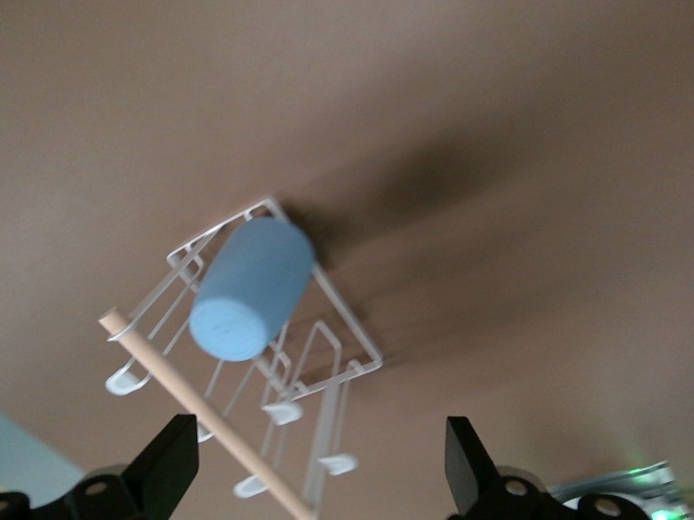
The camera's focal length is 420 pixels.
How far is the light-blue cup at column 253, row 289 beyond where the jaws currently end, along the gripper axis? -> About 12.4 centimetres, forward only.
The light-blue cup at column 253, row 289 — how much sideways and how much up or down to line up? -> Correction is 5.6 centimetres to the left and 3.5 centimetres up.
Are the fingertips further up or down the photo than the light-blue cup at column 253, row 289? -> In the photo, the fingertips appear further down.
